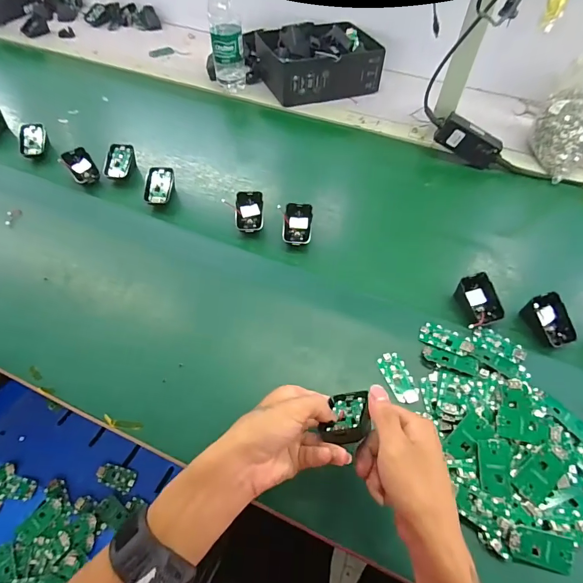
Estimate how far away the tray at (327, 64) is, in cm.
84.8
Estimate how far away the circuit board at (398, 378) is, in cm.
45.5
